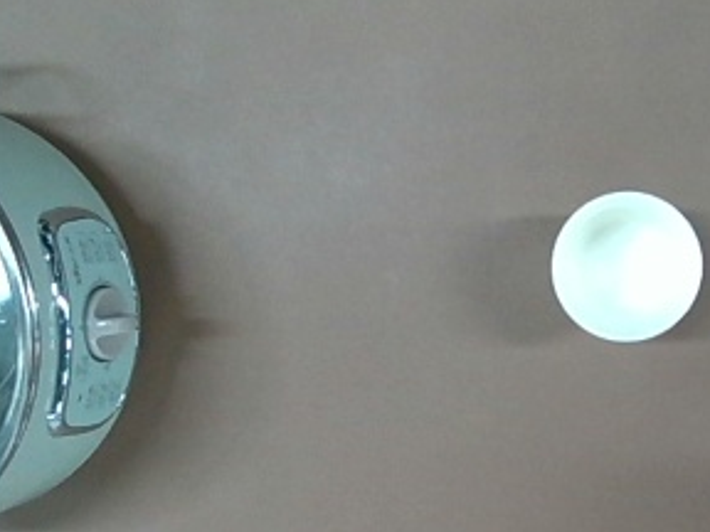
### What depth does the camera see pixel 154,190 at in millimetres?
619

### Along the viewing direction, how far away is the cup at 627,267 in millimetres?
510

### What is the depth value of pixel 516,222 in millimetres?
573

